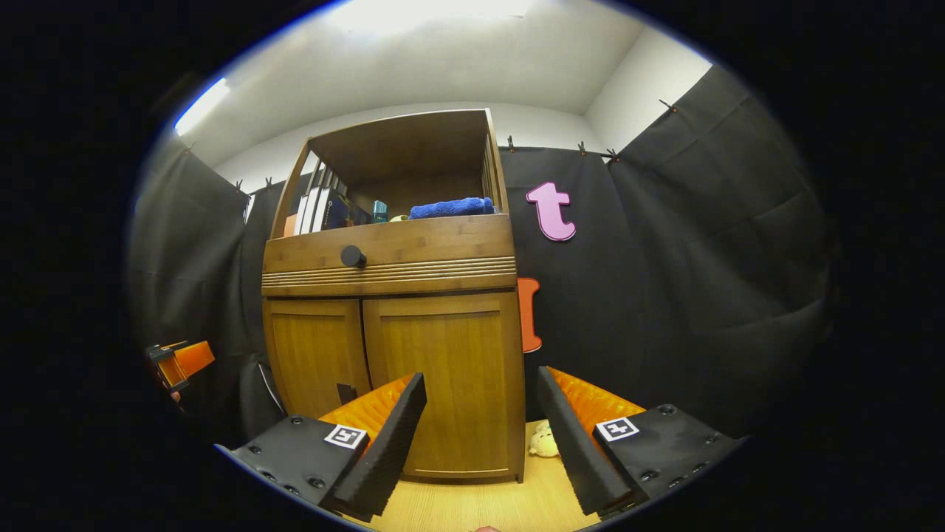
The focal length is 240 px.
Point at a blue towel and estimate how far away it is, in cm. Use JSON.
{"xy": [451, 207], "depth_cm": 47.2}
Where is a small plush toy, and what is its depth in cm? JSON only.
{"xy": [543, 441], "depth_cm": 57.1}
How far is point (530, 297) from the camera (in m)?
0.836
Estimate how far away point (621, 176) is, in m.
0.975
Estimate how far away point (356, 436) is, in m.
0.063
